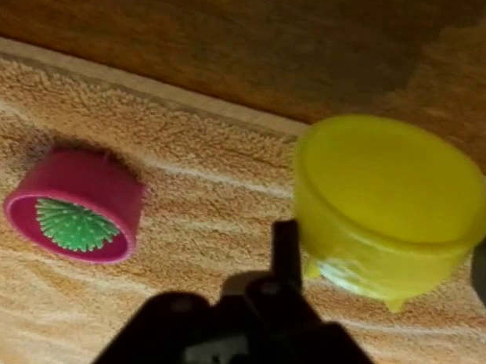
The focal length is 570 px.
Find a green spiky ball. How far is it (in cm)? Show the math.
Position in the image: (75, 226)
Endpoints: (36, 215), (113, 241)
Size in pixels = √((113 − 36)² + (241 − 215)²) = 81 px
Real size ≈ 3.6 cm
Depth = focal length × real size ÷ size in pixels = 570 × 3.6 ÷ 81 = 25.3 cm
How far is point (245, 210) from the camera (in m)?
0.286
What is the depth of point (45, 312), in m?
0.459
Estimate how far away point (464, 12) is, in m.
0.180
